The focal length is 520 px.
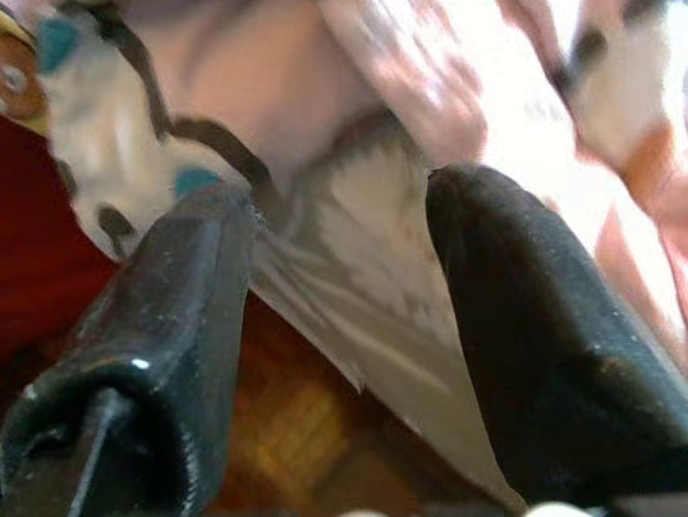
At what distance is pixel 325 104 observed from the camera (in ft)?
0.590

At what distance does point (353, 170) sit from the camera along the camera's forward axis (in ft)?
0.657

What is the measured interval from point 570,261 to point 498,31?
10.7cm

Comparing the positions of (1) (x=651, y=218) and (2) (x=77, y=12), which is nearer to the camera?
(1) (x=651, y=218)

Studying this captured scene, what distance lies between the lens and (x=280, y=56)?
7.15 inches

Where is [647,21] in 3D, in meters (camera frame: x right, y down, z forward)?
(0.089, -0.069, 0.151)

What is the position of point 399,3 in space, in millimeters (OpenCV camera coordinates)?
(15, -71, 143)

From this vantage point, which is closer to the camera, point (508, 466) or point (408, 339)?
point (508, 466)

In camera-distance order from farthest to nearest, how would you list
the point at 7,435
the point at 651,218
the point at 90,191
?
the point at 90,191 → the point at 651,218 → the point at 7,435

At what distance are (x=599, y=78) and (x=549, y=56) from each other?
0.017m

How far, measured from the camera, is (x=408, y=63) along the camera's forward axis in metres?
0.146

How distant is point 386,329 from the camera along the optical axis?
0.814 feet

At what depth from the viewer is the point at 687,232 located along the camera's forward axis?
146 millimetres

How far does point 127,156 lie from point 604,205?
0.181 metres

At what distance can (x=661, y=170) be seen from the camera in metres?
0.150

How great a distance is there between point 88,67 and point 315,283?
142 mm

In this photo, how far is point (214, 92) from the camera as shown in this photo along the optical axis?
19.5 centimetres

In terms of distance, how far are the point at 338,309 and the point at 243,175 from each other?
0.100 metres

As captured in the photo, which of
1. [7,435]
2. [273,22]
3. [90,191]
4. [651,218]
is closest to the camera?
[7,435]

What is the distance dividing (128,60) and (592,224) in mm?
185

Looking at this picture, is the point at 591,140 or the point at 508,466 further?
the point at 591,140

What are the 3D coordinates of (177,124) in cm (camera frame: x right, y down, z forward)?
(-6.7, -5.3, 20.3)

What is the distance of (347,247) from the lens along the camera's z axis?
0.231 m
